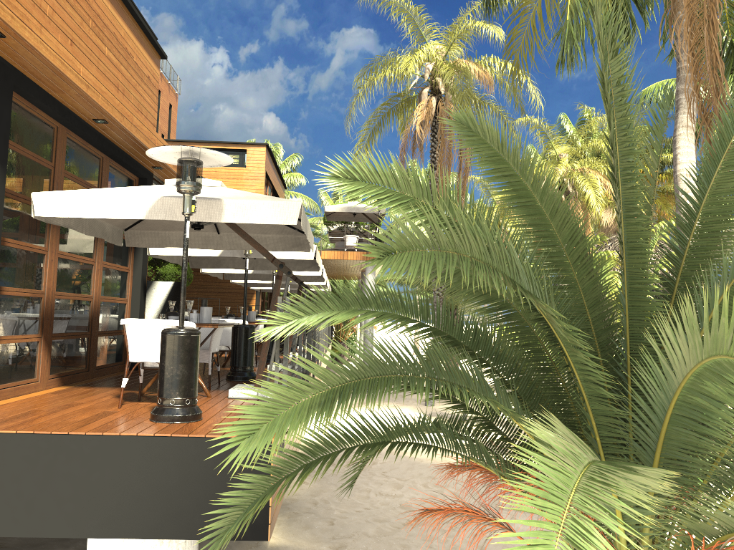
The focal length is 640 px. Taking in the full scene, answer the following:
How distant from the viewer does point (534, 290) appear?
348cm

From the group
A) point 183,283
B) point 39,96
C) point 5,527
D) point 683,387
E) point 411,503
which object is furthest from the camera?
point 411,503

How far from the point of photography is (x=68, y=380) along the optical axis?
7.25m

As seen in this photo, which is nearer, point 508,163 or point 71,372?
point 508,163

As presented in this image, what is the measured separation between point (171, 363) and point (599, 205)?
1670cm

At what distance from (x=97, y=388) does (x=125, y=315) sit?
234 centimetres

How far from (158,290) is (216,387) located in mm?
4026

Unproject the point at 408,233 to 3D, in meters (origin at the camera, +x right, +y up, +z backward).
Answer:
(0.18, 0.13, -2.76)

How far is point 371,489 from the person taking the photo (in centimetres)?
1007

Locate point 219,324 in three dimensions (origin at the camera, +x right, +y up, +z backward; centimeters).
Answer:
(-148, -61, -637)

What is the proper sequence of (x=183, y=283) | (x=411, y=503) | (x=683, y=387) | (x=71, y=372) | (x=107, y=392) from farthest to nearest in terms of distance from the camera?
(x=411, y=503)
(x=71, y=372)
(x=107, y=392)
(x=183, y=283)
(x=683, y=387)

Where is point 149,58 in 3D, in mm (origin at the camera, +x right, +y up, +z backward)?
(-3204, 3015, -9362)

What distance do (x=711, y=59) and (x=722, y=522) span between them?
12.8ft

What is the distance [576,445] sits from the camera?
9.33ft

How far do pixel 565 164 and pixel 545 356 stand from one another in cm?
1647

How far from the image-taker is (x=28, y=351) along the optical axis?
6.34m

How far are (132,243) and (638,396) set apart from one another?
637 cm

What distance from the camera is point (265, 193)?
24.5 m

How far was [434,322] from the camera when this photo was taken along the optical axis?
4.53 m

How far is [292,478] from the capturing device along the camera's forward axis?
3.66 m

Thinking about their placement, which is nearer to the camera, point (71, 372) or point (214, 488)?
point (214, 488)

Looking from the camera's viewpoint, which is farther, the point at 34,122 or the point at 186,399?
the point at 34,122

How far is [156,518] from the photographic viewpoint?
4380mm
